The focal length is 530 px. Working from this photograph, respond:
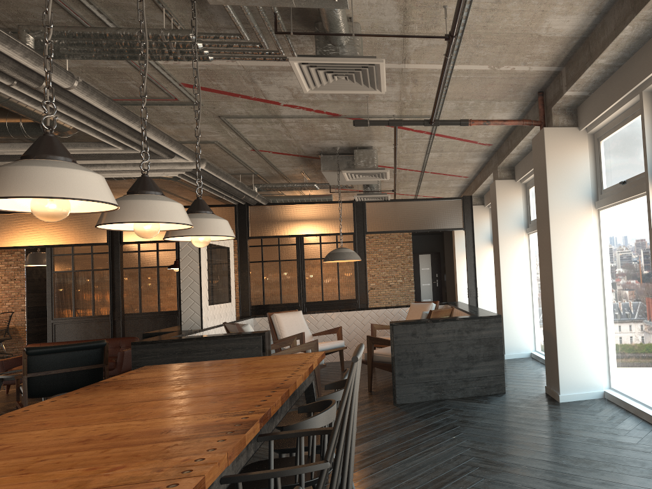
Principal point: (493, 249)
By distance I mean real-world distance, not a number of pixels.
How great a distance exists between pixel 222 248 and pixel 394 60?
409 centimetres

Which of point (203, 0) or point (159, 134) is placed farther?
point (159, 134)

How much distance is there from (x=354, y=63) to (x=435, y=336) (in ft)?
9.47

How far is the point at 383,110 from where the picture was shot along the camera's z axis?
18.8ft

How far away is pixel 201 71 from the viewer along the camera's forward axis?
175 inches

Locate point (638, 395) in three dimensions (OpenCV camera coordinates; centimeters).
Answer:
(127, 128, 464)

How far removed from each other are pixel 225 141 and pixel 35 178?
5504 millimetres

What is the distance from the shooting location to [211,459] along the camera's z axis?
1477 mm

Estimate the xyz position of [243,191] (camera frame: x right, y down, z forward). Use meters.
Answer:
(-3.72, -0.86, 7.86)

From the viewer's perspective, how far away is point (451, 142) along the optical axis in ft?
23.9

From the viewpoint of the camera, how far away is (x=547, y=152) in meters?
5.19

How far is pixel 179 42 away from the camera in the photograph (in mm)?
3477

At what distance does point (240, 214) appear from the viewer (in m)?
9.14

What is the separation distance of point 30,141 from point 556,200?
607 cm

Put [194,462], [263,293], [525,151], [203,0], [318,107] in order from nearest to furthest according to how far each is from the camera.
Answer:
1. [194,462]
2. [203,0]
3. [318,107]
4. [525,151]
5. [263,293]

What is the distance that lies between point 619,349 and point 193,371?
3500 mm

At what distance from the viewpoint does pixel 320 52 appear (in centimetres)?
360

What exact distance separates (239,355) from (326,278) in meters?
5.32

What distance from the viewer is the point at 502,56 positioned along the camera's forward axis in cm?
449

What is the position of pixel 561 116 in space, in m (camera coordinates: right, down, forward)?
(0.67, -1.33, 5.27)

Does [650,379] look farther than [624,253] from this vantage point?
No

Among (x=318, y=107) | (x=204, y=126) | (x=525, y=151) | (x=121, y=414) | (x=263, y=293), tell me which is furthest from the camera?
(x=263, y=293)

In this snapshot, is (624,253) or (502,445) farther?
(624,253)
